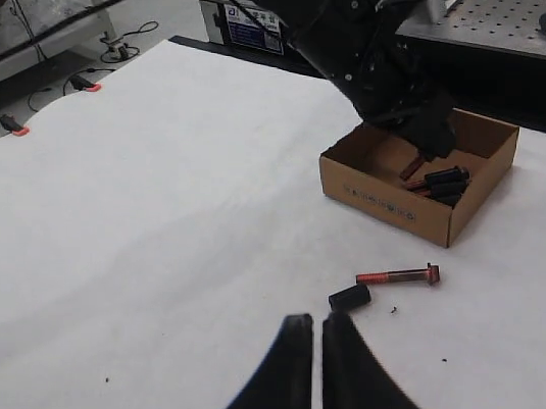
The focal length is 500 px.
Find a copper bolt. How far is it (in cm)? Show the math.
Location: (428, 274)
Edges: (365, 273), (439, 274)
Size in the image = sqrt((439 - 365)^2 + (274 - 273)^2) = 74 px
Actual size ≈ 6.6 cm
Distance from the camera = focal length * actual size / size in the image = 500 * 6.6 / 74 = 44.6 cm
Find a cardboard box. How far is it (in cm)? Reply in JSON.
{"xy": [383, 155], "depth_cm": 58.1}
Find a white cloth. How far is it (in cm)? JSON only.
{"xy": [160, 223], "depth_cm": 54.0}
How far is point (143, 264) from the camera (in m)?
0.50
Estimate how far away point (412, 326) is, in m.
0.41
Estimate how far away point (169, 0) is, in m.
2.95
